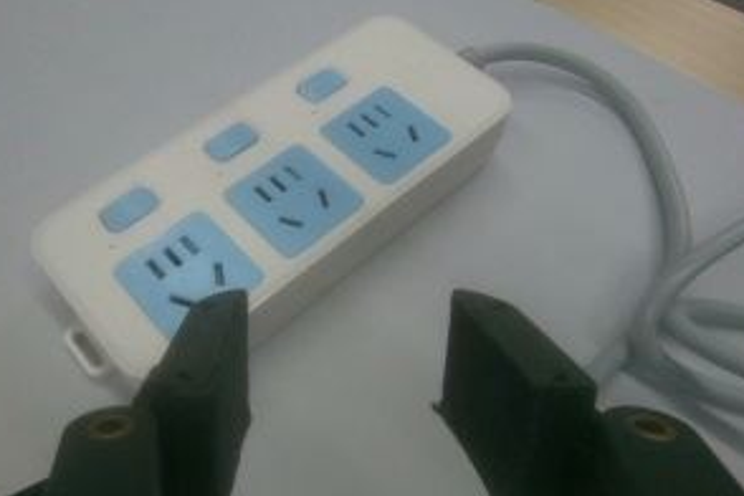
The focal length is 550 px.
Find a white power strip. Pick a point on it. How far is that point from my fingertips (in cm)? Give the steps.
Where the fingertips would meet: at (343, 328), depth ≈ 11.2 cm
White power strip: at (254, 208), depth ≈ 17.7 cm
Ahead = object depth - fingertip depth = 17.7 - 11.2 = 6.5 cm
Right of the fingertips ≈ -2.4 cm
Down from the fingertips ≈ -3.4 cm
Distance = sqrt(ahead^2 + right^2 + down^2) = sqrt(6.5^2 + (-2.4)^2 + (-3.4)^2) = 7.7 cm
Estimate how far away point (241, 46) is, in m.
0.256
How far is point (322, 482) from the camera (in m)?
0.167
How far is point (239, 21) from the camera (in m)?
0.265
